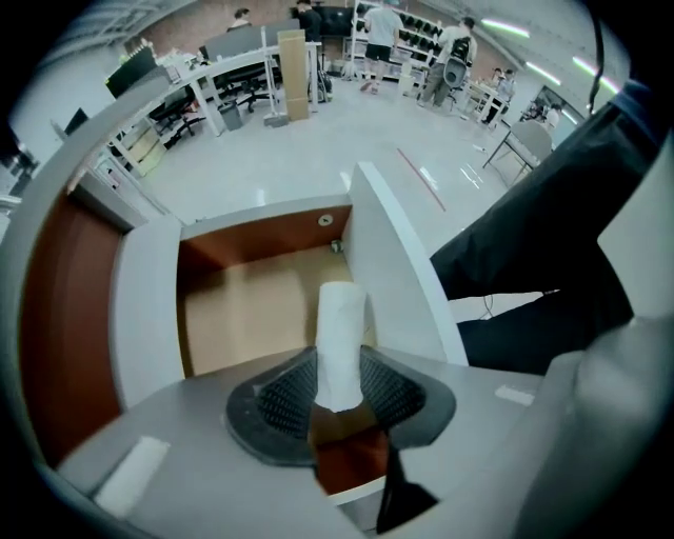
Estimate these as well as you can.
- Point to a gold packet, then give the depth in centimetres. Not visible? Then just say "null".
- null
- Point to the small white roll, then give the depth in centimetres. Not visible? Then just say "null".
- (341, 331), 10 cm
